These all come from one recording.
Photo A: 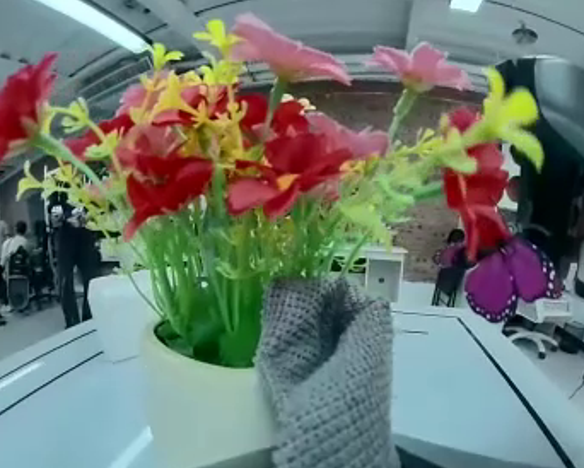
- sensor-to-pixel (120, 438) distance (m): 0.13
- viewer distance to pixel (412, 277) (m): 2.66
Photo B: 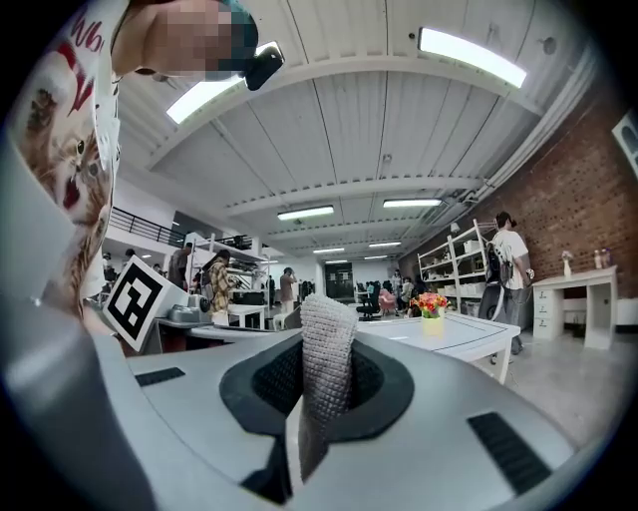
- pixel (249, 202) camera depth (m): 3.12
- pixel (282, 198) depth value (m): 2.92
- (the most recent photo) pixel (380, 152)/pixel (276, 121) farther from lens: pixel (380, 152)
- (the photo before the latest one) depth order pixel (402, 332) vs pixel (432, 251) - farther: pixel (432, 251)
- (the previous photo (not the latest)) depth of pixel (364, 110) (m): 2.79
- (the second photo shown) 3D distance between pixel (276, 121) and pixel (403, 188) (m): 2.42
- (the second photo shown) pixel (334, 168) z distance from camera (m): 2.34
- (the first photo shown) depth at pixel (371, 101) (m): 2.77
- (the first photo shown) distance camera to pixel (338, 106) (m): 2.87
